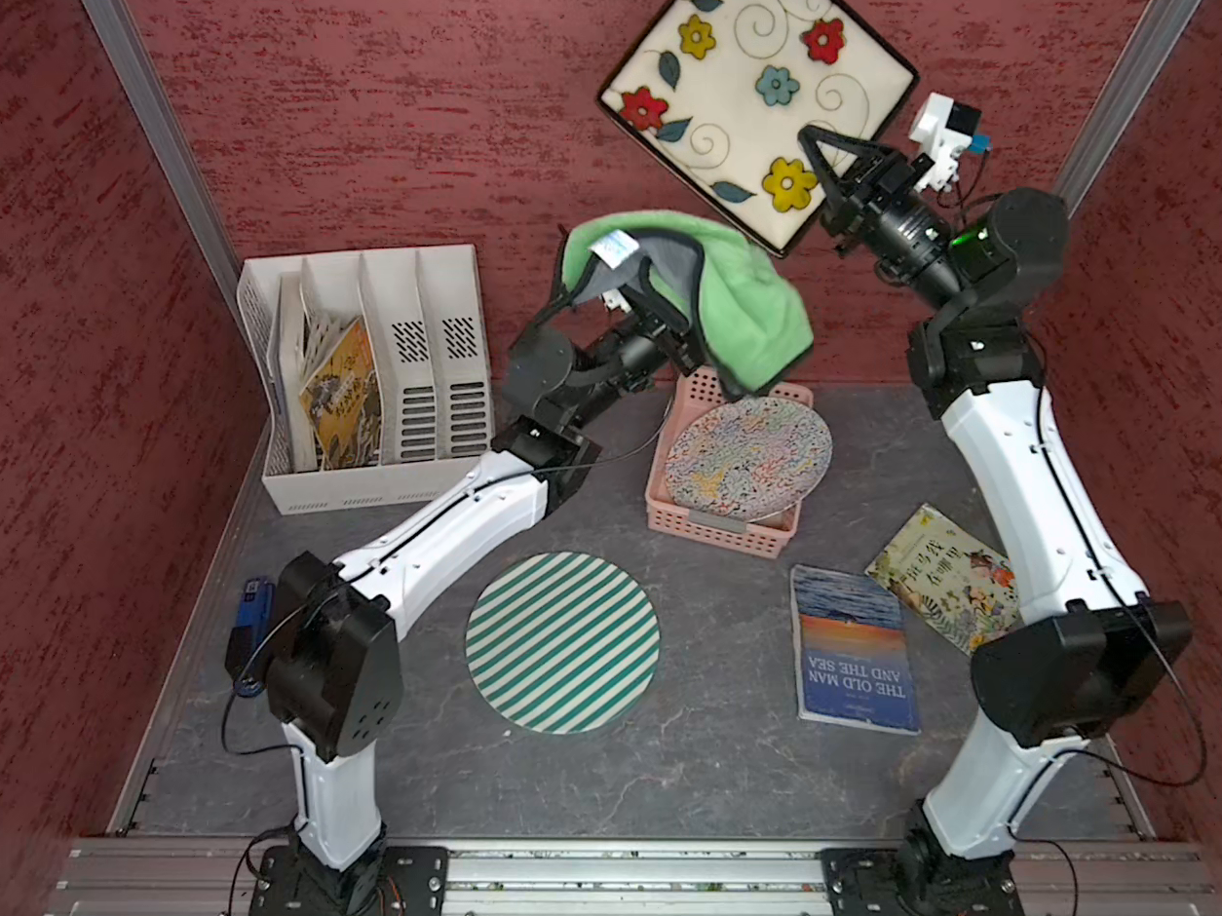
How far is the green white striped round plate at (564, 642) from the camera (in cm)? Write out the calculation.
Opposite edges: (497, 708), (630, 575)
Actual size ≈ 24.9 cm
Size in pixels = √((630 − 497)² + (708 − 575)²) = 188 px
Focal length ≈ 710 px
Distance from the camera = focal length × actual size ÷ size in pixels = 710 × 24.9 ÷ 188 = 94.0 cm
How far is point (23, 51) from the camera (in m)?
0.698
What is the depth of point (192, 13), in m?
0.815
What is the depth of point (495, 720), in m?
0.866
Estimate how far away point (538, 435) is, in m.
0.628
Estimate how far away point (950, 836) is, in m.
0.636
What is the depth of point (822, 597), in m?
0.966
